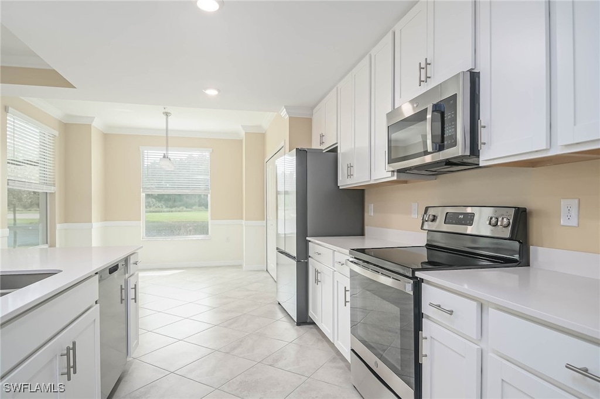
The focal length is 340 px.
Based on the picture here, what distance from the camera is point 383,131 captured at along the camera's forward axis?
2.44 meters

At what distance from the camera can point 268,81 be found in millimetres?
3293

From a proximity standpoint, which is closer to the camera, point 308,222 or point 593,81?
point 593,81

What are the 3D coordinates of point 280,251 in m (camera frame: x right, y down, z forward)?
(-0.23, 0.62, 3.99)

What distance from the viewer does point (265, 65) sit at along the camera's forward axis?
2928 millimetres

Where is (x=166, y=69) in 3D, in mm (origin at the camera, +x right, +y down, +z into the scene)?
(-1189, -1163, 2994)

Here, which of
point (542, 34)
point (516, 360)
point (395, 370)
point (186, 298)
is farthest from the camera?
point (186, 298)

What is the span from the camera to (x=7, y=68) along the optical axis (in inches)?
127

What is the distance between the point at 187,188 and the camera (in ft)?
21.7

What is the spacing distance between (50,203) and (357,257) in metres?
5.04

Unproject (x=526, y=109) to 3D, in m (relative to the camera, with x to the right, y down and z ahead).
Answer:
(0.89, -0.36, 1.32)

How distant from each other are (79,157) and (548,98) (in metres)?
6.18

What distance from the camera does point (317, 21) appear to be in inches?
87.5

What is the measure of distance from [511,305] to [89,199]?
20.1ft

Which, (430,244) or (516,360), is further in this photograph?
(430,244)

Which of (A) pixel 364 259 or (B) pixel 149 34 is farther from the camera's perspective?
(B) pixel 149 34

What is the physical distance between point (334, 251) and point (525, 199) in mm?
1364

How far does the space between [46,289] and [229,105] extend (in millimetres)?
3194

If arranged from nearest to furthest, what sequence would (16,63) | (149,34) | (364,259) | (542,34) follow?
(542,34), (364,259), (149,34), (16,63)

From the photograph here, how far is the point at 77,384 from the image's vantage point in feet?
4.93

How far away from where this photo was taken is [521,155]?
1366 mm

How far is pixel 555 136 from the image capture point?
3.99 ft

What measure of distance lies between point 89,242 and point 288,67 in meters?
4.61
